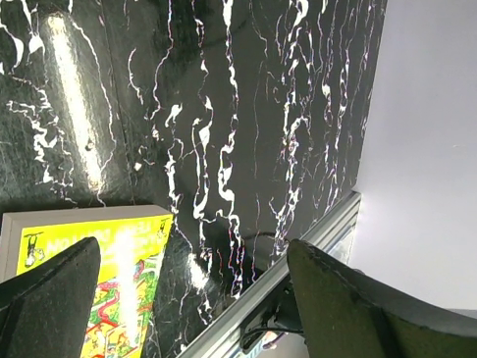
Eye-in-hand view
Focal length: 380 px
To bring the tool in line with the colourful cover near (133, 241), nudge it left.
